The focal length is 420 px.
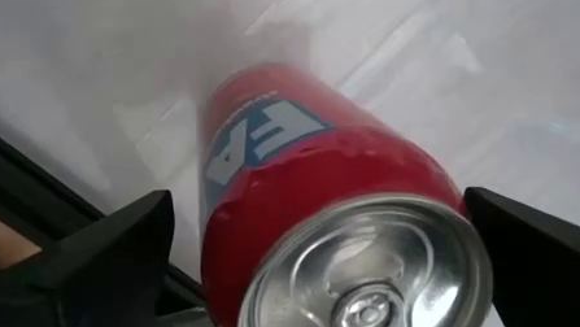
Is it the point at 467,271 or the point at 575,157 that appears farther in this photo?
the point at 575,157

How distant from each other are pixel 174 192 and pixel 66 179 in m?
0.046

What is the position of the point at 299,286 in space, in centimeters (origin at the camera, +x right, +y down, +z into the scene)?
(0.2, 2.7, 9.4)

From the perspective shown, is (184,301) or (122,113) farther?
(184,301)

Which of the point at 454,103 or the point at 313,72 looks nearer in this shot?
the point at 313,72

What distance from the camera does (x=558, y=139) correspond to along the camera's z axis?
0.230m

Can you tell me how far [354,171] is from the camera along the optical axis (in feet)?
0.312

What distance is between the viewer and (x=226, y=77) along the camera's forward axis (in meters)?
0.179

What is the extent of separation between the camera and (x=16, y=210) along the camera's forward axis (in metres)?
0.161

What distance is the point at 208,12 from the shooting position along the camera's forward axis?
6.61 inches

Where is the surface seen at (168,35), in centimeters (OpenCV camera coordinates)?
(-5.0, -5.2, 16.8)

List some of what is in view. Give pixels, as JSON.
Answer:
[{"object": "red can", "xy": [292, 160]}]

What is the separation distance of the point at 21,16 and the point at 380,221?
15.3cm

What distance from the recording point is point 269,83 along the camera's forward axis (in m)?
0.168

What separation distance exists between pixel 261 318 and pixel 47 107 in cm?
13.1

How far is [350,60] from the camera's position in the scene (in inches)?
7.42

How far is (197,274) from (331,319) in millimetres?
126

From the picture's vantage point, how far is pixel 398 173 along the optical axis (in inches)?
3.74
